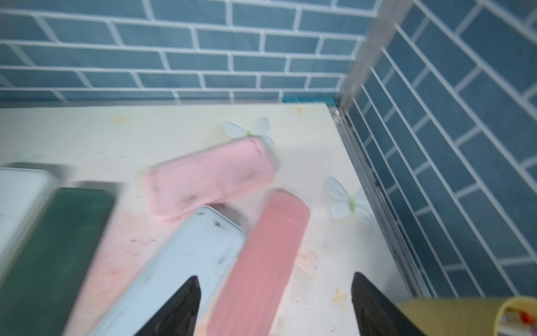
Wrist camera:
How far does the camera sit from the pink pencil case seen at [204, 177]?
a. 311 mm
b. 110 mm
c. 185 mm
a
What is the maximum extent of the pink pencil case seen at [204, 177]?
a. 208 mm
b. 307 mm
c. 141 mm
a
